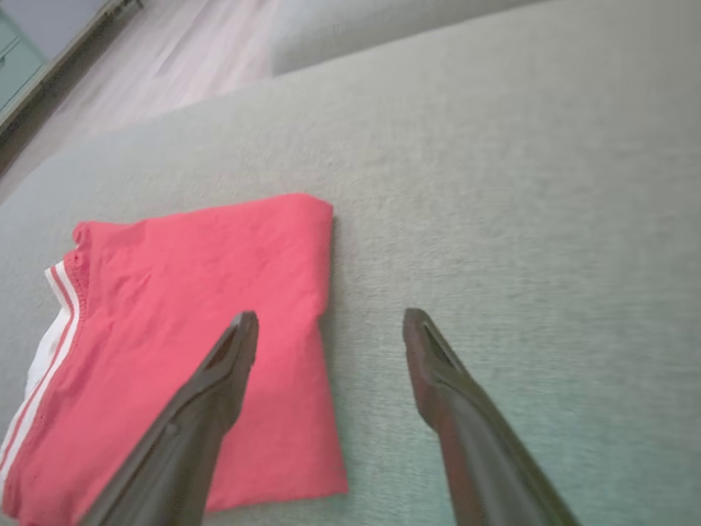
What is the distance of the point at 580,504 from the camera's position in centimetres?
12.3

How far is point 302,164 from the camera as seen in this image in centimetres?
26.0

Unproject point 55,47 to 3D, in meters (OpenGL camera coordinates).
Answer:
(-1.640, 1.207, -1.923)

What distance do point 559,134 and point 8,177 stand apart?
2285 mm

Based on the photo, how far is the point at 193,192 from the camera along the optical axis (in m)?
0.288

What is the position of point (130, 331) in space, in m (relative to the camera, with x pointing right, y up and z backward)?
(-0.128, -0.039, -0.197)

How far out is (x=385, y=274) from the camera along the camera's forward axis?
0.190 metres

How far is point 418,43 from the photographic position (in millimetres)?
320

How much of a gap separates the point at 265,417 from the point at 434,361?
3.79 inches

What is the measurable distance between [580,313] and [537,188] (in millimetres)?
70

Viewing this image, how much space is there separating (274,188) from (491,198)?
0.463ft

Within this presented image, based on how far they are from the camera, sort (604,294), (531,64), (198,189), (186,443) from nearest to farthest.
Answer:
(186,443), (604,294), (531,64), (198,189)

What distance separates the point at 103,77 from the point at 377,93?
2.319 metres

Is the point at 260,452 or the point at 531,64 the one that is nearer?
the point at 260,452

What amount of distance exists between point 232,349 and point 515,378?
4.66 inches

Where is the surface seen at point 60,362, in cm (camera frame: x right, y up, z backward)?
(-18.5, -6.3, -20.9)

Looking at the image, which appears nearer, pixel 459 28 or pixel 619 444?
pixel 619 444

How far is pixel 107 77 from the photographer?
1.914 meters

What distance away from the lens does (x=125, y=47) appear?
210.8 cm

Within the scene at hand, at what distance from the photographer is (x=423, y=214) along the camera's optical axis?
0.204 metres

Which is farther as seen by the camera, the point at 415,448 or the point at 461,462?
the point at 415,448

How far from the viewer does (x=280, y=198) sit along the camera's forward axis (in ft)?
0.684

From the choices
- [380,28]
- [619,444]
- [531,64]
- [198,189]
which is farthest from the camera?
[380,28]
